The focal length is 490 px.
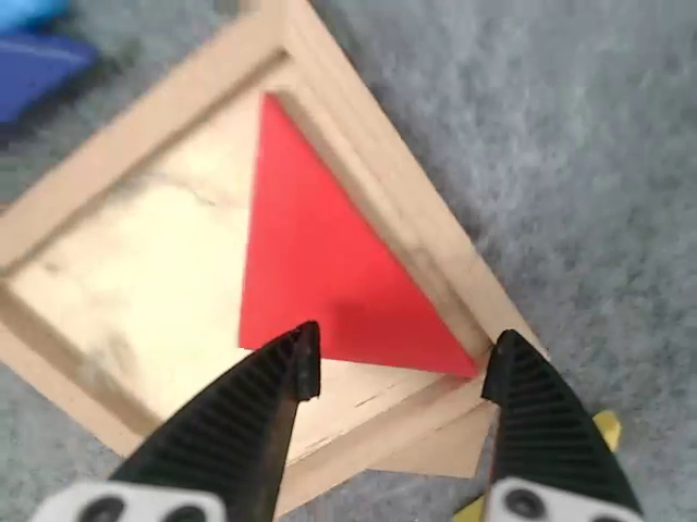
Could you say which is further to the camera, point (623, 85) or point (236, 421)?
point (623, 85)

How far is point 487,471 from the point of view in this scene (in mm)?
169

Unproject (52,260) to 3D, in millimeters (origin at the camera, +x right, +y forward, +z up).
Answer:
(-83, 133, 0)

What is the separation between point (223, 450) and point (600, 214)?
4.42 inches

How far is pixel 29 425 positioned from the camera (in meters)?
0.155

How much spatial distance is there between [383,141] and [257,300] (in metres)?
0.053

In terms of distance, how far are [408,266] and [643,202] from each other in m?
0.066

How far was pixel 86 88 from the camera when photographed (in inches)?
4.64

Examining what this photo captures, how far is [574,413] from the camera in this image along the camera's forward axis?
92 mm

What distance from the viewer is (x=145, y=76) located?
0.385ft

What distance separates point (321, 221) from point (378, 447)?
0.075m

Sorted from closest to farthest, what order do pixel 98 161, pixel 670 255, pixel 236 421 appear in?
pixel 236 421 < pixel 98 161 < pixel 670 255

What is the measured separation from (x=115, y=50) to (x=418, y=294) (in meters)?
0.094

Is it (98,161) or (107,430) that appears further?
(107,430)

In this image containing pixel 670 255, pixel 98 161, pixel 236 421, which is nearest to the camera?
pixel 236 421

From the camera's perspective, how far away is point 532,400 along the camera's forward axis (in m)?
0.096

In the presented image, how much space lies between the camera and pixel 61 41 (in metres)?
0.109

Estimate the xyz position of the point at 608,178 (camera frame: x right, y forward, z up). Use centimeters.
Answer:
(6.6, 13.1, 2.2)

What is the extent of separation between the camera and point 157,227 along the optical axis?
0.427 feet

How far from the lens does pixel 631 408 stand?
161 millimetres

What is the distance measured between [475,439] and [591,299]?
55mm

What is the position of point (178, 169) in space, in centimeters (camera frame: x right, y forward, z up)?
(-4.6, 12.5, 2.3)

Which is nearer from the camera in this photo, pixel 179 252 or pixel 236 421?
pixel 236 421
